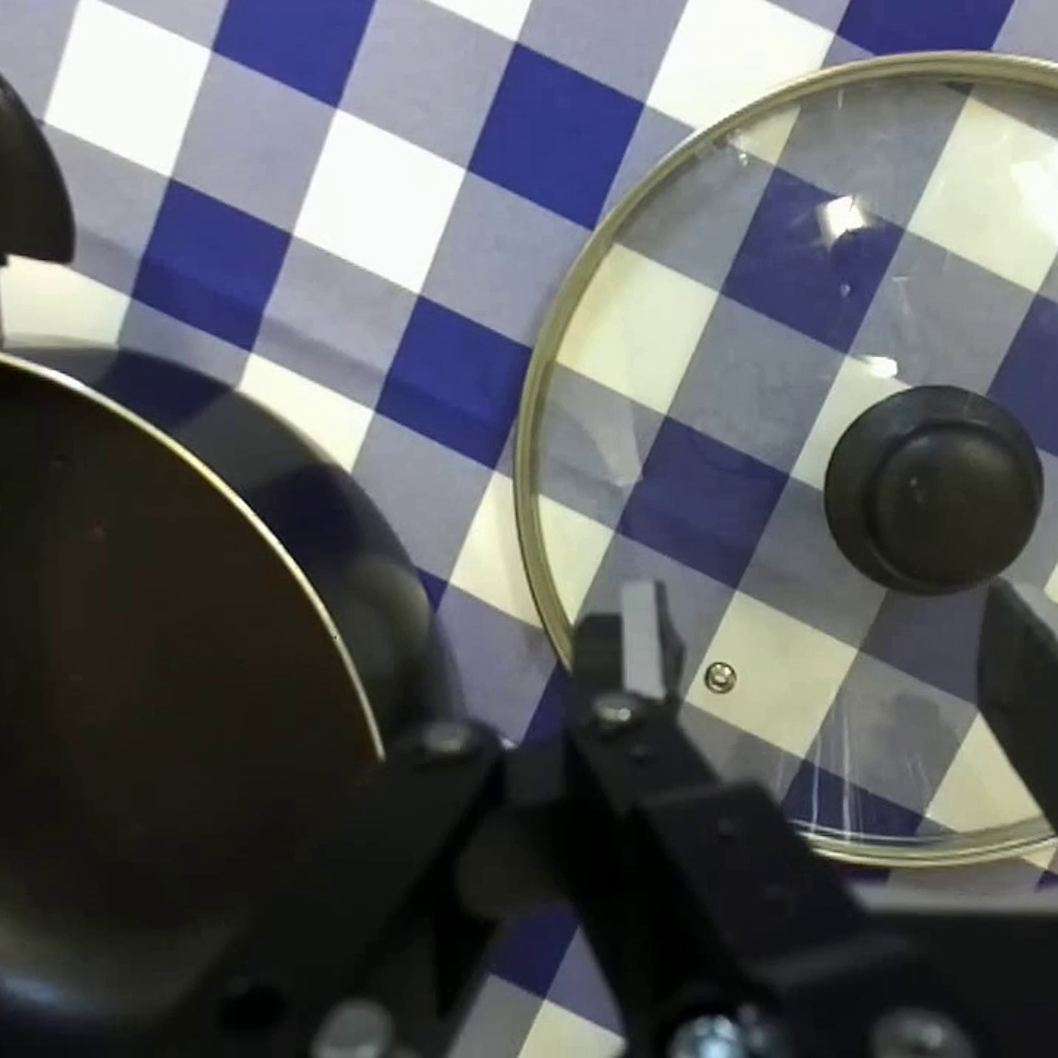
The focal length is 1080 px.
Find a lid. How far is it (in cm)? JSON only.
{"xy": [941, 354], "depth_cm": 32.9}
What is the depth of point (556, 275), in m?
0.335
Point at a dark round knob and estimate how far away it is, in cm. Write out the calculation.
Position in the image: (935, 468)
Edges: (825, 490), (1041, 490)
Apparent span = 1041 − 825 = 216 px
True span ≈ 5.8 cm
Depth = focal length × true span ÷ apparent span = 1080 × 5.8 ÷ 216 = 29.0 cm
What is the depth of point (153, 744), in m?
0.374
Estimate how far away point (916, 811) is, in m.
0.354
